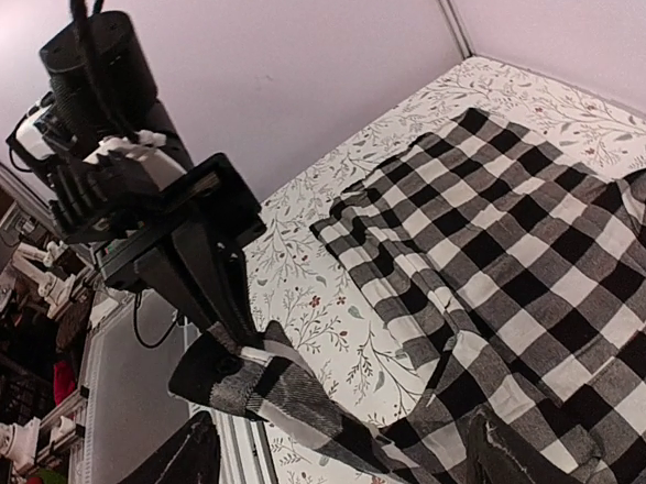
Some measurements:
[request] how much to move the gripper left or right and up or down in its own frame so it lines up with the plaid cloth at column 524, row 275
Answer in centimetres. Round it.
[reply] Move 22cm right and 12cm down.
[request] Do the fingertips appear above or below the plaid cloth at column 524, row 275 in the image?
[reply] In the image, the fingertips are below the plaid cloth at column 524, row 275.
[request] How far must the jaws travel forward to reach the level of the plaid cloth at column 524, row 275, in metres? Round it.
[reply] Something like 0.27m.
